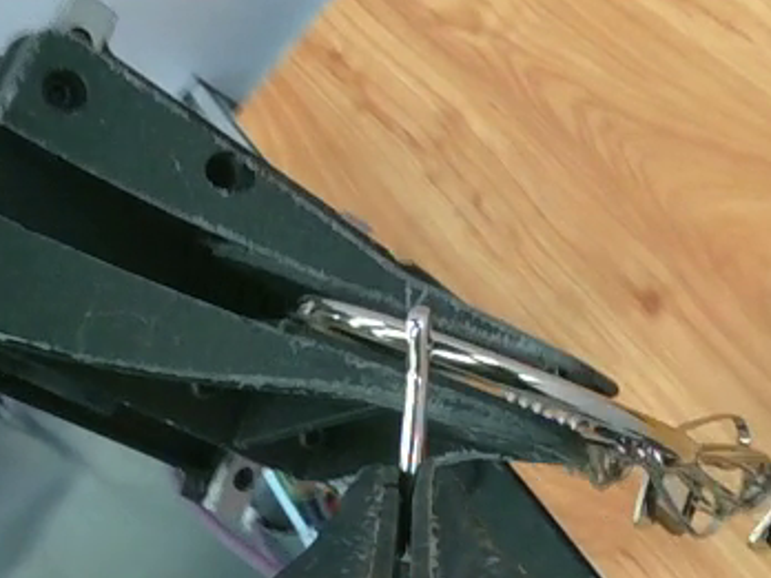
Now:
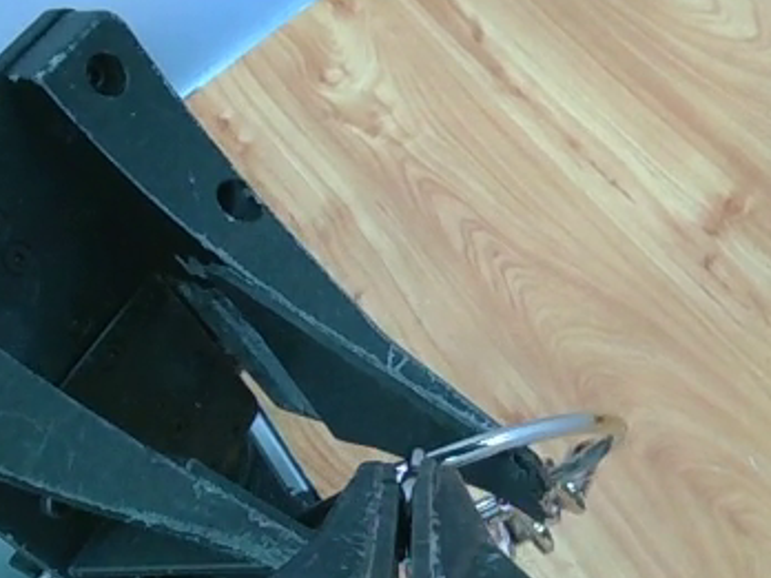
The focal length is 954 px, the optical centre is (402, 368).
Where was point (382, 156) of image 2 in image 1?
[487, 52]
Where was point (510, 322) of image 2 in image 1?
[633, 197]
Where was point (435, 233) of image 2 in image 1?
[547, 120]
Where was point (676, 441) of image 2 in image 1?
out of view
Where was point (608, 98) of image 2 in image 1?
out of view
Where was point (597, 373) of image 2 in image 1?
[731, 234]
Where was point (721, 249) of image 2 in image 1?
out of view
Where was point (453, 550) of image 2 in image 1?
on the gripper
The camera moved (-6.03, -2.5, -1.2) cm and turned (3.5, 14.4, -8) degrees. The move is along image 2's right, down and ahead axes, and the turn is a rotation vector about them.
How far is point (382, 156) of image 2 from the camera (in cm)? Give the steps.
Same point in image 1: (487, 52)
Lens distortion: small
With the camera's turn undone = (487, 52) rotated by (-3.5, -14.4, 8) degrees = (286, 112)
Parallax in x = 286 - 382 = -96 px
Pixels from centre = 286 - 402 = -116 px
Depth = (focal length × move right - pixels from centre × move ahead) / parallax = (954 × (-6.03) - (-116) × (-1.2)) / (-96) = (-5752.62 - 139.2) / (-96) = -5891.82 / (-96) = 61.4 cm
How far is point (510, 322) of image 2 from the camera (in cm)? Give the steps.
Same point in image 1: (633, 197)
Lens distortion: small
With the camera's turn undone = (633, 197) rotated by (-3.5, -14.4, 8) degrees = (405, 277)
Parallax in x = 405 - 510 = -105 px
Pixels from centre = 405 - 402 = 3 px
Depth = (focal length × move right - pixels from centre × move ahead) / parallax = (954 × (-6.03) - 3 × (-1.2)) / (-105) = (-5752.62 - (-3.6)) / (-105) = -5749.02 / (-105) = 54.8 cm
